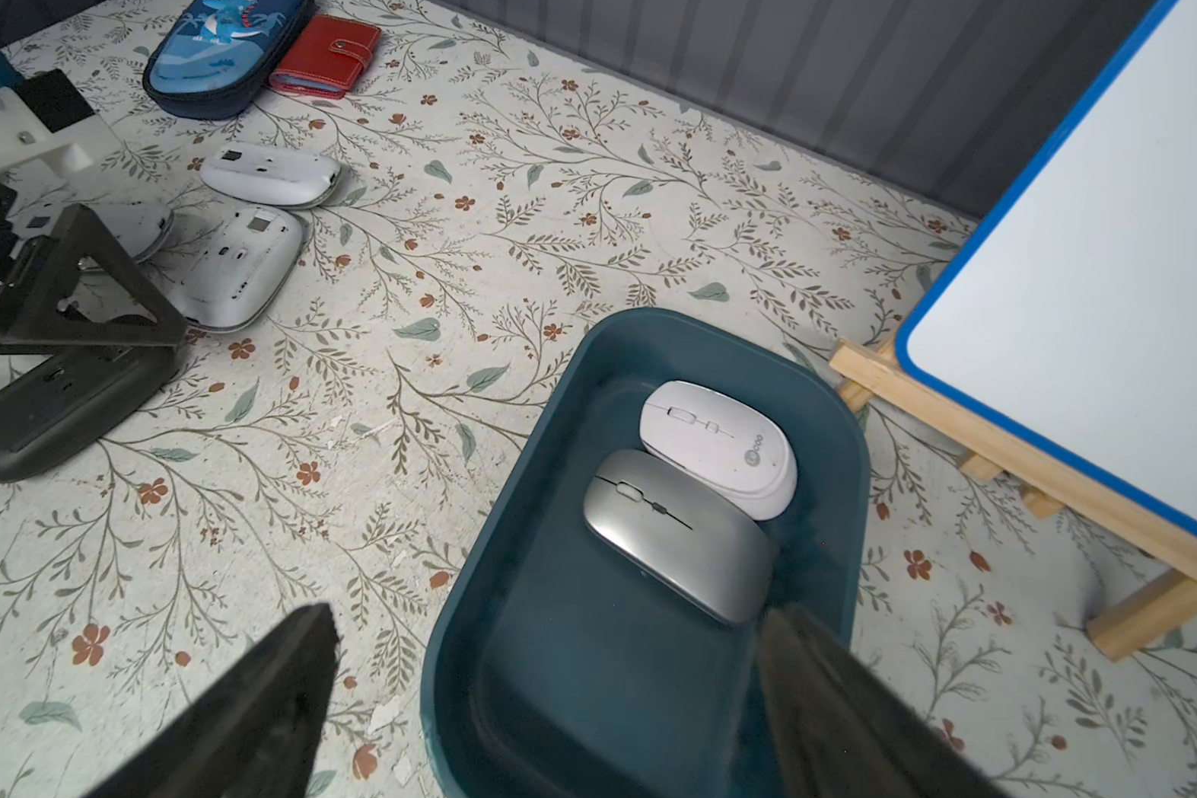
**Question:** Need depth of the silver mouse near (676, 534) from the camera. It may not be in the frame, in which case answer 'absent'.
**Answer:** 27.8 centimeters

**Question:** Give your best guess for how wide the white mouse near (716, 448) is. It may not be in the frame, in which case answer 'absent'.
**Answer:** 5.3 centimeters

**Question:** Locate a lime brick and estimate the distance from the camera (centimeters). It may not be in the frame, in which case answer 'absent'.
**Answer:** absent

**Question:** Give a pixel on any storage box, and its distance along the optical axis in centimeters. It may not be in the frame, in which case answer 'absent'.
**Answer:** (558, 684), 26.3 centimeters

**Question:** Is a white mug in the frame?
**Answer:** no

